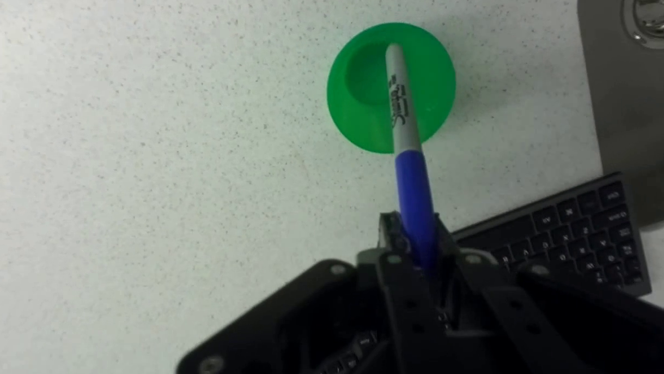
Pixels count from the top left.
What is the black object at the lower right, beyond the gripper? a keyboard
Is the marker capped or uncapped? capped
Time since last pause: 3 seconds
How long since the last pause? 3 seconds
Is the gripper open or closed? closed
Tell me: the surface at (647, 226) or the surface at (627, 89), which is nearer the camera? The surface at (627, 89).
